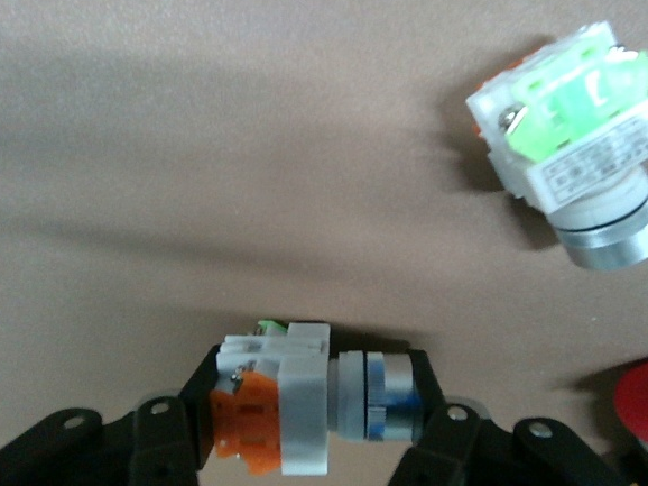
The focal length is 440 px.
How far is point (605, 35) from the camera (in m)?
0.10
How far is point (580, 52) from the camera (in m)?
0.10
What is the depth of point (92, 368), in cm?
15.6
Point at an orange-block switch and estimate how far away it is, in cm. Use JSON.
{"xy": [247, 421], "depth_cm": 12.3}
